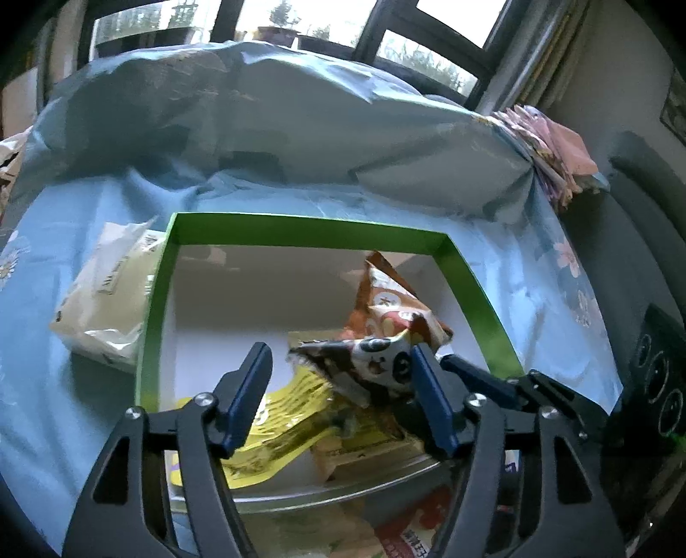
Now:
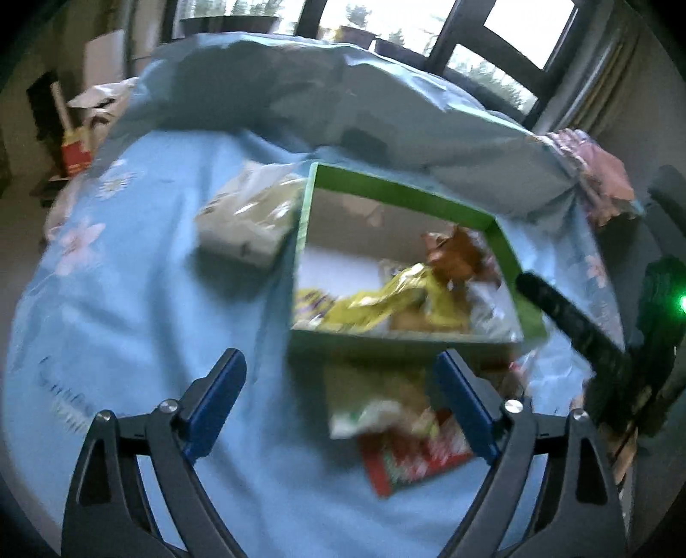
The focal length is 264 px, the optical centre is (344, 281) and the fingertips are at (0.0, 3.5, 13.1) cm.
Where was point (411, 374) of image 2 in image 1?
[344, 502]
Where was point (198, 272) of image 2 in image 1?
[73, 388]
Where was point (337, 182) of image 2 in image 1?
[208, 233]
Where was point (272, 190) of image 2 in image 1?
[124, 267]
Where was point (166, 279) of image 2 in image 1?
[46, 400]
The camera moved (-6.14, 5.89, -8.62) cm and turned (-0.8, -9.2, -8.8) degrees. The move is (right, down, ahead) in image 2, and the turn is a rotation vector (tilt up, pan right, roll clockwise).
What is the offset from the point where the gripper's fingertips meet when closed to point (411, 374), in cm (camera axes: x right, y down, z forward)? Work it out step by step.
In image 1: (344, 502)
Lens distortion: too large to triangulate
Depth by eye ≈ 21.6 cm
Right of the camera ≈ 5.9 cm
Down from the camera ≈ 8.2 cm
Offset = (right, down, depth) − fingertips = (5.9, 8.2, 21.6) − (0.0, 3.5, 13.1) = (5.9, 4.7, 8.5) cm
Between the fingers? no
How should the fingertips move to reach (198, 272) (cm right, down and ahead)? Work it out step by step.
In image 1: (73, 388)
Lens distortion: too large to triangulate
Depth by eye ≈ 22.8 cm
Right of the camera ≈ -14.2 cm
Down from the camera ≈ -0.8 cm
Offset = (right, down, depth) − fingertips = (-14.2, -0.8, 22.8) − (0.0, 3.5, 13.1) = (-14.2, -4.3, 9.7) cm
Between the fingers? no
